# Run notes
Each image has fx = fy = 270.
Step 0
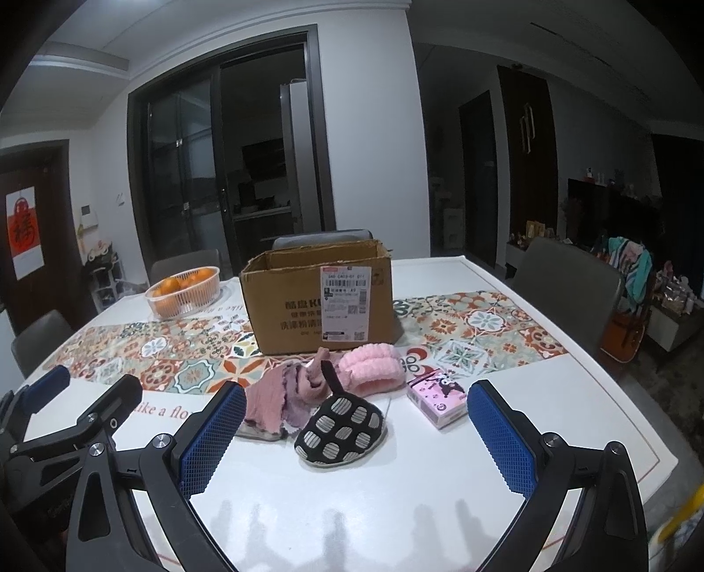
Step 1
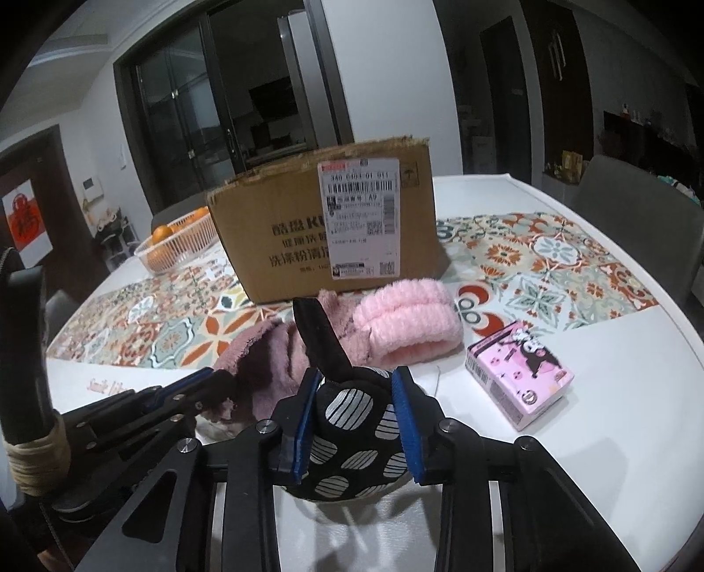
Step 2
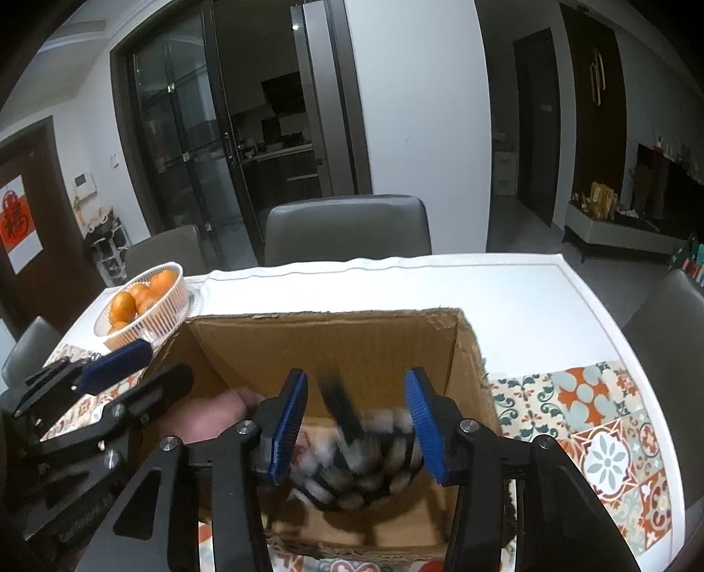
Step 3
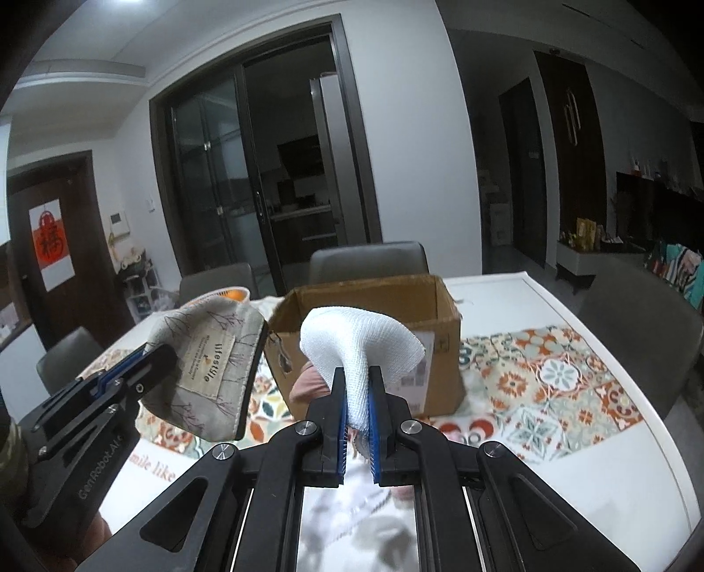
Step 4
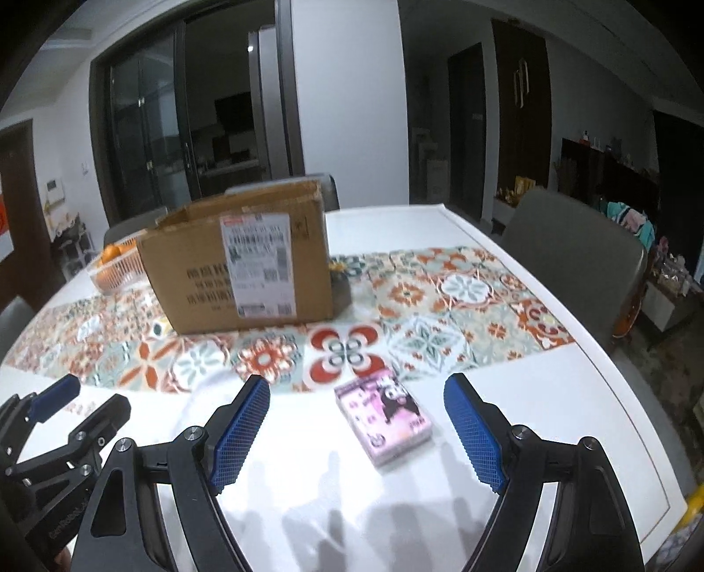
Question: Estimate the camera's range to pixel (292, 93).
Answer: 1.111 m.

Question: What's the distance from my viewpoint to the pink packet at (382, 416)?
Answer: 0.193 m.

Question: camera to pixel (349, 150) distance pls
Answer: 1.322 m.

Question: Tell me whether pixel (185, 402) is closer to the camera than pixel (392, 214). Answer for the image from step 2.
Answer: Yes.

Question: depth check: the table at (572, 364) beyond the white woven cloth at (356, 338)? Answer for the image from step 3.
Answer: Yes.

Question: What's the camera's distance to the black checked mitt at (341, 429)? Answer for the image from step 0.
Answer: 0.246 m.

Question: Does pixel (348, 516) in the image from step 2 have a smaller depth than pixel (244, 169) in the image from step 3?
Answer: Yes.

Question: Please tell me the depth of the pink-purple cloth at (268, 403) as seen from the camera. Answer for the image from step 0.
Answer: 0.308 m.

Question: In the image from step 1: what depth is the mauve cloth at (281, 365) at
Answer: 0.183 m.

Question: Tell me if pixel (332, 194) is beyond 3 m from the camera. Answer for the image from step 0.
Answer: No.

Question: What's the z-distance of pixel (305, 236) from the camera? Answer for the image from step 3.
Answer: 3.539 m.

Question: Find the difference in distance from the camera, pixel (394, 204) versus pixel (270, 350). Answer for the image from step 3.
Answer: 1.127 m.

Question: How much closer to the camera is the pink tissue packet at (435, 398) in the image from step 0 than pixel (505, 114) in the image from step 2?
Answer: 1.998 m.

